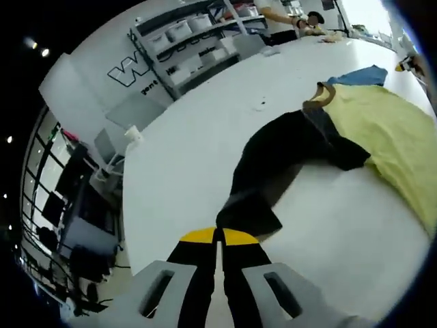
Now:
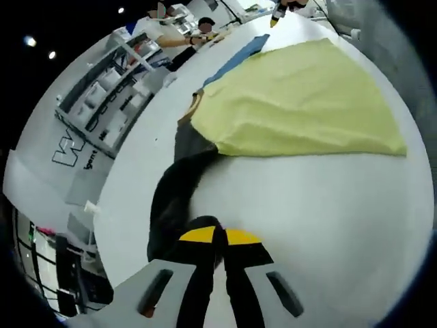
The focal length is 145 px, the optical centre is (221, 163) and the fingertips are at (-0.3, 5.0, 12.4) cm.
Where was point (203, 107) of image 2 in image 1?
[338, 106]
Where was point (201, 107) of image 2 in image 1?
[335, 104]
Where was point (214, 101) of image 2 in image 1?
[348, 107]
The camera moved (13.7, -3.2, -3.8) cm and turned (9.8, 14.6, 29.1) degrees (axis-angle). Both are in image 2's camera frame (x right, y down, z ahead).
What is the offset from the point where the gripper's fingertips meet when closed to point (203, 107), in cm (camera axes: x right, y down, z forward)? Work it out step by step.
Match in image 1: (338, 106)
Lens distortion: too large to triangulate
Estimated depth ≈ 30.5 cm
Right of the camera ≈ -3.9 cm
Down from the camera ≈ -12.5 cm
Offset = (right, down, depth) - fingertips = (-3.9, -12.5, 30.5) - (-0.3, 5.0, 12.4) = (-3.6, -17.5, 18.1) cm
Would closing now pinch that exact spot? no
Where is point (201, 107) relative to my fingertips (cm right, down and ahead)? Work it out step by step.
Match in image 1: (335, 104)
Lens distortion: too large to triangulate
Estimated depth ≈ 31.2 cm
Right of the camera ≈ -4.6 cm
Down from the camera ≈ -12.8 cm
Offset = (right, down, depth) - fingertips = (-4.6, -12.8, 31.2) - (-0.3, 5.0, 12.4) = (-4.3, -17.8, 18.8) cm
Would closing now pinch that exact spot? no
